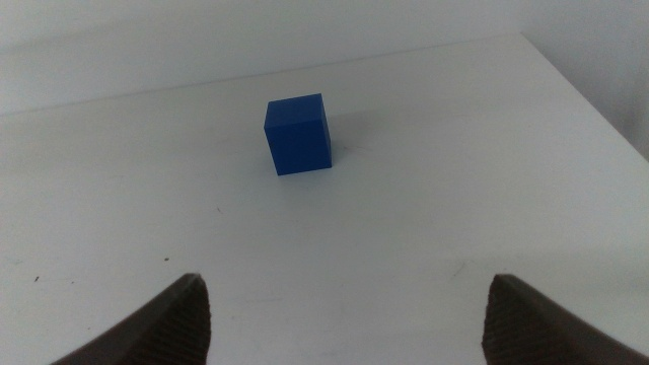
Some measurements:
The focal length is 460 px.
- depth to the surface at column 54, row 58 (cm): 64.1
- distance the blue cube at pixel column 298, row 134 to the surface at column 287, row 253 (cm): 11.2
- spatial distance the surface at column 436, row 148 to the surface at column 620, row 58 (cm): 37.7
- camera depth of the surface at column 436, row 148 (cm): 41.6
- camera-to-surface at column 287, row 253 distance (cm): 33.7
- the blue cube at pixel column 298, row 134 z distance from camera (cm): 39.8
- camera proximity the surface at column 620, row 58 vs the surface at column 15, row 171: surface at column 15, row 171
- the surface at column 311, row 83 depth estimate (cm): 59.0
